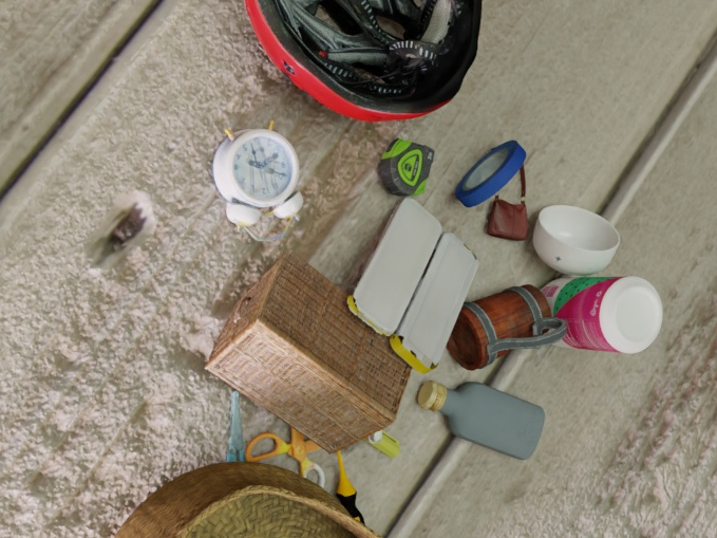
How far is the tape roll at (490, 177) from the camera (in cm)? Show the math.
Opposite edges: (520, 144), (461, 203)
True span ≈ 9.8 cm
Apparent span = √((520 − 461)² + (203 − 144)²) = 83 px
Focal length ≈ 970 px
Distance from the camera = focal length × true span / apparent span = 970 × 9.8 / 83 = 114.5 cm
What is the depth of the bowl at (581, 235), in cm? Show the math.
Opposite edges: (531, 240), (620, 240)
True span ≈ 10.9 cm
Apparent span = 620 − 531 = 89 px
Distance from the camera = focal length × true span / apparent span = 970 × 10.9 / 89 = 118.8 cm
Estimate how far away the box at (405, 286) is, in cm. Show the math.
Opposite edges: (453, 233), (393, 349)
True span ≈ 14.7 cm
Apparent span = √((453 − 393)² + (349 − 233)²) = 131 px
Distance from the camera = focal length × true span / apparent span = 970 × 14.7 / 131 = 108.8 cm
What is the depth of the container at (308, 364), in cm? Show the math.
Opposite edges: (236, 302), (397, 415)
True span ≈ 20.9 cm
Apparent span = √((397 − 236)² + (415 − 302)²) = 197 px
Distance from the camera = focal length × true span / apparent span = 970 × 20.9 / 197 = 102.9 cm
